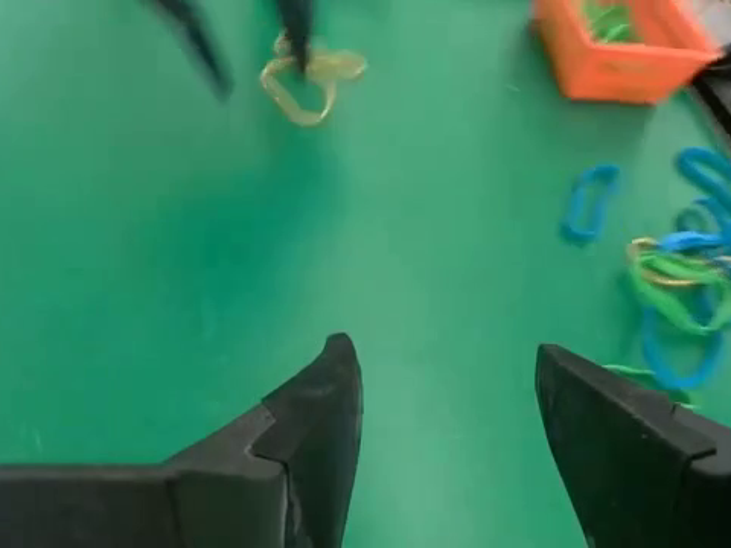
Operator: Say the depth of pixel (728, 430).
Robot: About 6.4 cm
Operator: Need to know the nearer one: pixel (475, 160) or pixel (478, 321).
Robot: Pixel (478, 321)
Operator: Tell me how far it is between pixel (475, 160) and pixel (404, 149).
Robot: About 5.1 cm
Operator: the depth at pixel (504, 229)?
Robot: About 31.4 cm
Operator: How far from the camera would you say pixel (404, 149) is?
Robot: About 34.2 cm
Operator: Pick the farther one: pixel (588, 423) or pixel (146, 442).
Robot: Pixel (146, 442)
